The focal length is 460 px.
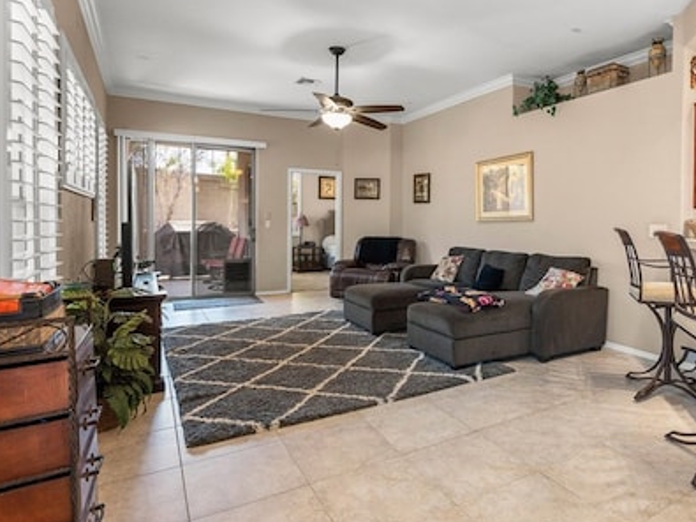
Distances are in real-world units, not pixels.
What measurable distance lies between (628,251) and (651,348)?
125cm

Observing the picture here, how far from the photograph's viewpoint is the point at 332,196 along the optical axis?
997cm

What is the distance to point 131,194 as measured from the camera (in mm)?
6809

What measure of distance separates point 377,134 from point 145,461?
20.4 feet

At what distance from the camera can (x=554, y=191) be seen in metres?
4.72

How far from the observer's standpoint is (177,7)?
4.00 m

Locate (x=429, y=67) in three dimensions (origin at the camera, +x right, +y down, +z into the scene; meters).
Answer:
(0.97, -2.26, 5.14)

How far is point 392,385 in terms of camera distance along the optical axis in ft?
11.2

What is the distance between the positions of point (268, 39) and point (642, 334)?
4.49m

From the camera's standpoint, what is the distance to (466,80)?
18.1ft

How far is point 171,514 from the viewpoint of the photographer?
2.19 metres

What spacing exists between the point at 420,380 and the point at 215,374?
1.57 m

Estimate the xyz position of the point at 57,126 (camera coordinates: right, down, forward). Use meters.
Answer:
(-1.52, -0.74, 2.73)

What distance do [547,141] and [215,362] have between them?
398 cm

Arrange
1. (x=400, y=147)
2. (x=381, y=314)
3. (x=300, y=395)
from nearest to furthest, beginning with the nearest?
(x=300, y=395)
(x=381, y=314)
(x=400, y=147)

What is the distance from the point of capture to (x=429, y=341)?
3.97 meters

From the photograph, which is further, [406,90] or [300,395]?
[406,90]

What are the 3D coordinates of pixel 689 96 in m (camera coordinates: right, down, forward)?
(2.85, -1.37, 3.32)

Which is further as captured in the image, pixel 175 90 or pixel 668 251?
pixel 175 90

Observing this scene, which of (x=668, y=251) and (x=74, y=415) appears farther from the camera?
(x=668, y=251)

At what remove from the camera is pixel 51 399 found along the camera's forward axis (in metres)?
1.28

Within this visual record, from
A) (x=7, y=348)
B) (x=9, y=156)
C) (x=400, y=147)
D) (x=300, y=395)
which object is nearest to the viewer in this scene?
(x=7, y=348)

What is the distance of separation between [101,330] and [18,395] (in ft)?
5.82
